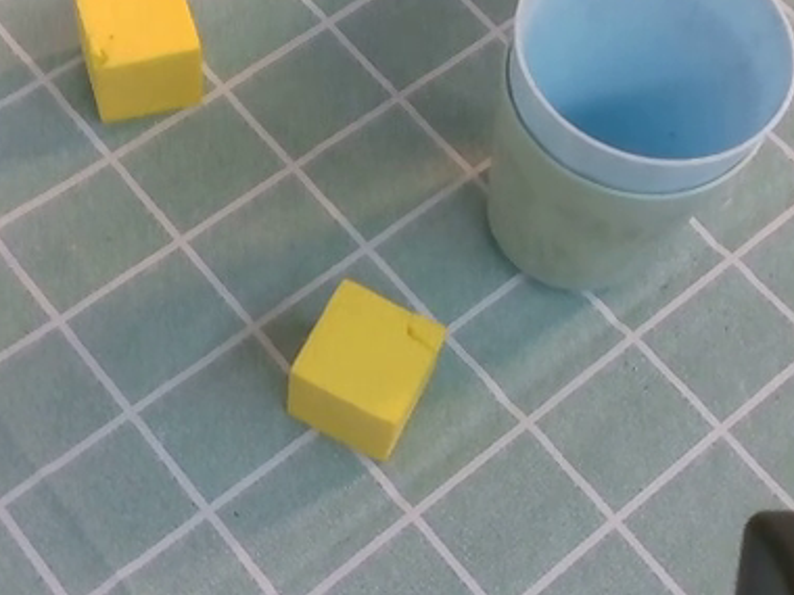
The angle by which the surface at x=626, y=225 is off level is 84°.
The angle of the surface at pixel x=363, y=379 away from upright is 87°.
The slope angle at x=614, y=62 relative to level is 83°.
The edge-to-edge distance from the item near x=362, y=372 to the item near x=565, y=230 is 4.2 centimetres.
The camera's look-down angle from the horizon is 64°.
